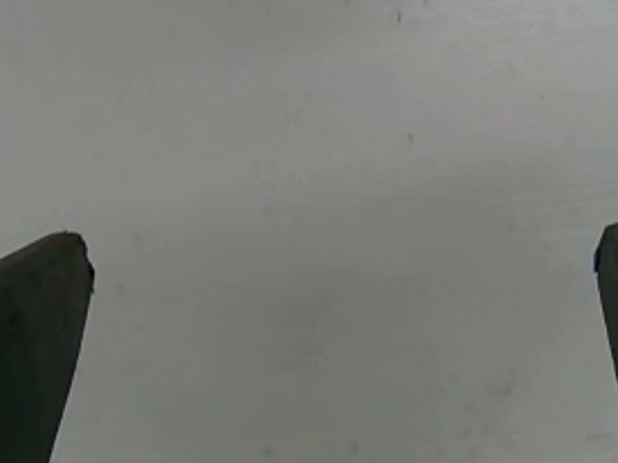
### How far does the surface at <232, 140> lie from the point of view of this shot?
330 millimetres

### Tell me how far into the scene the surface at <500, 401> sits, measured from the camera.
327 millimetres

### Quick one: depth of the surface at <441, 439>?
333 millimetres

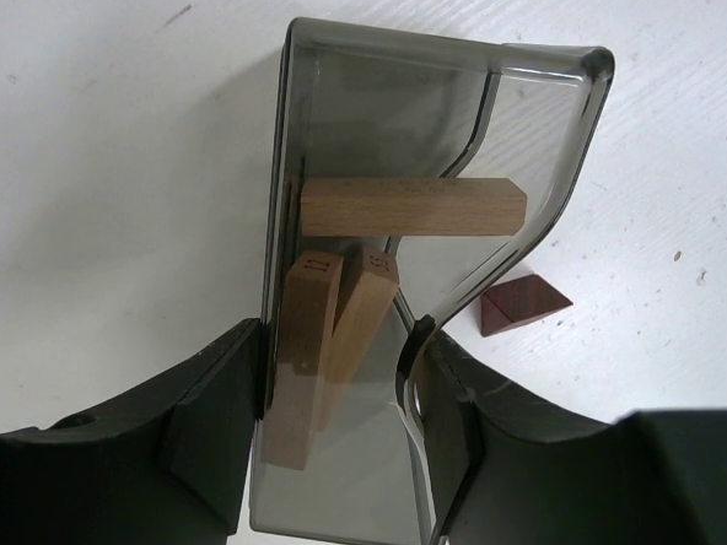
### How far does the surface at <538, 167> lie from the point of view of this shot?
184 millimetres

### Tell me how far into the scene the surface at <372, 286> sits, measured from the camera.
142 millimetres

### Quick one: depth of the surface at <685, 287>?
263 millimetres

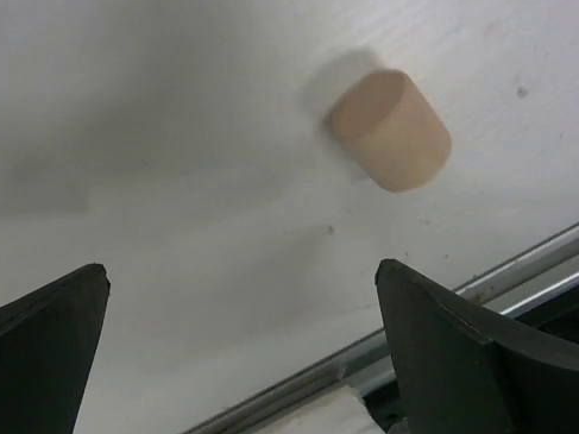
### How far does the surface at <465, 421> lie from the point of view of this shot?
90 millimetres

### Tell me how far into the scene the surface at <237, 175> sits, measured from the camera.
173 millimetres

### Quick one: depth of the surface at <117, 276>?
186 millimetres

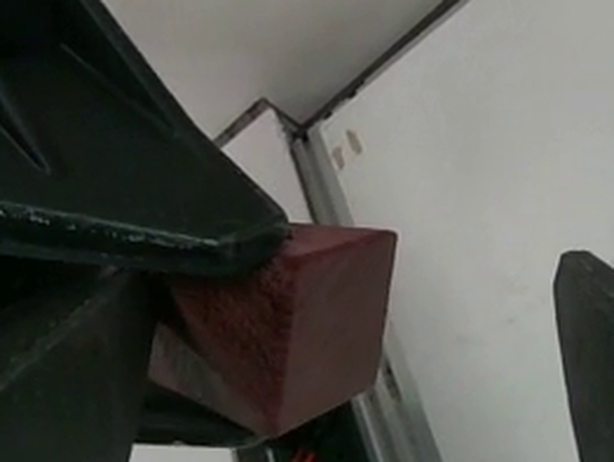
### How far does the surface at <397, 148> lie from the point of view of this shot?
734 millimetres

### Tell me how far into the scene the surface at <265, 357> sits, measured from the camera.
146 millimetres

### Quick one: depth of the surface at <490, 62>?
700 millimetres

